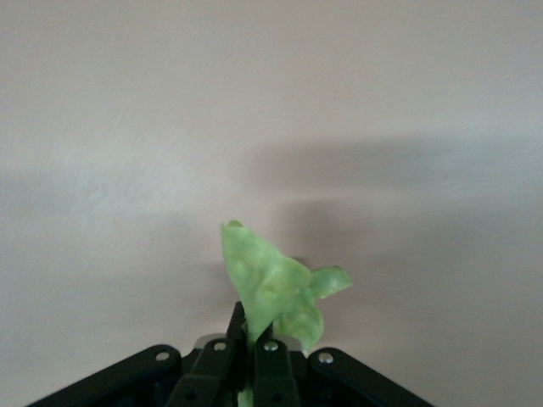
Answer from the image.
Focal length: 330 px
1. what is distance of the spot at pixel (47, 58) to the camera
0.194 m
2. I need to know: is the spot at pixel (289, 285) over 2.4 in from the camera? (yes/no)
yes
